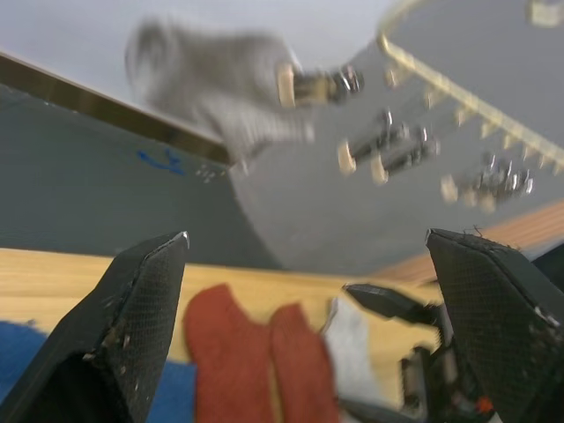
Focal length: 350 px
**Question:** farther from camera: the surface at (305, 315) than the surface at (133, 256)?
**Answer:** yes

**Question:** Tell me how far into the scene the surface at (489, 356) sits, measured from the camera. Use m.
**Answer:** around 0.072 meters

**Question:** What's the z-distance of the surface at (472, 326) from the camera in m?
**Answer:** around 0.079 meters

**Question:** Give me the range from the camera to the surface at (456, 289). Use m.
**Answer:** around 0.088 meters

